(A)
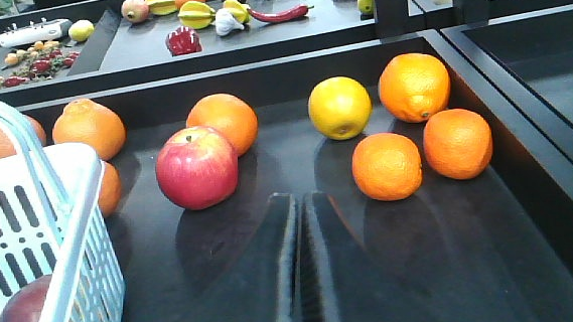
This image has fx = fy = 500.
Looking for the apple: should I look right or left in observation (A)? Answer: Left.
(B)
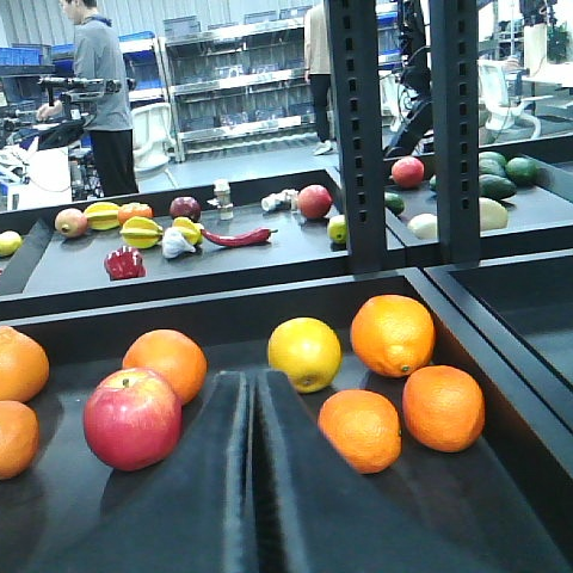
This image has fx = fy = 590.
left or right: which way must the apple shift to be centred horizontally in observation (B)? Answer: Right.
